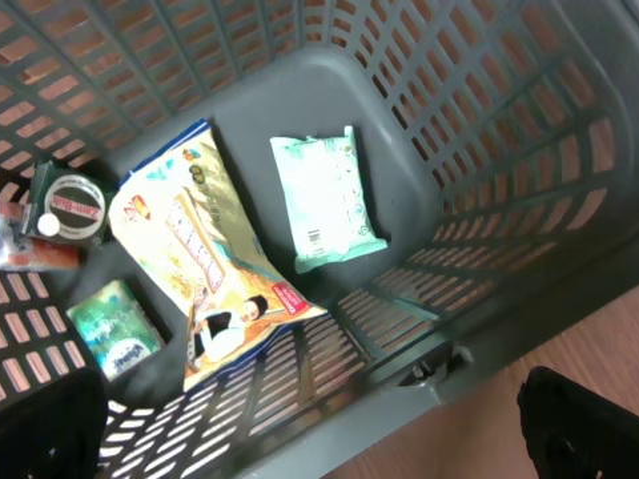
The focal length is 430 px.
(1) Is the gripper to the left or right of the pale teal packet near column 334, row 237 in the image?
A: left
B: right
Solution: A
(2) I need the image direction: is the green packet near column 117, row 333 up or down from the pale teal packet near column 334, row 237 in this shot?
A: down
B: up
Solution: A
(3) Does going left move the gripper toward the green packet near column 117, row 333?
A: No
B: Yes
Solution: B
